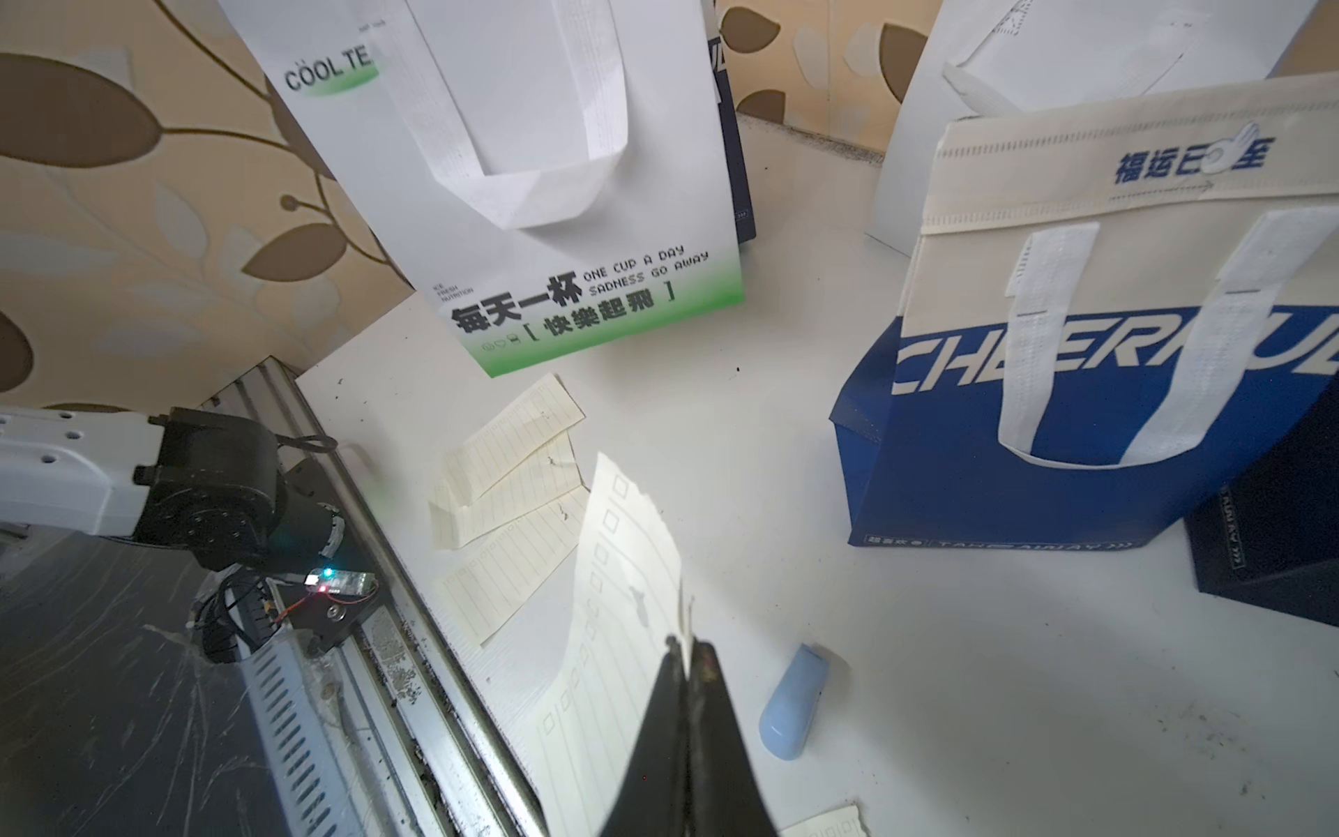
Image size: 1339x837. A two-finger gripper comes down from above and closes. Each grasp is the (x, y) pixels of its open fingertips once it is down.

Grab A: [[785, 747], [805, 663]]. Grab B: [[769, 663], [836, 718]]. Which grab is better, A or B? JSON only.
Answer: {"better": "B", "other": "too_narrow"}

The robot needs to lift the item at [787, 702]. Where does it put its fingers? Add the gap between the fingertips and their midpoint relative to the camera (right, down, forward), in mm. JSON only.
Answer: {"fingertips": [[764, 677], [829, 732]], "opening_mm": 48, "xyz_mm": [75, 178, 304]}

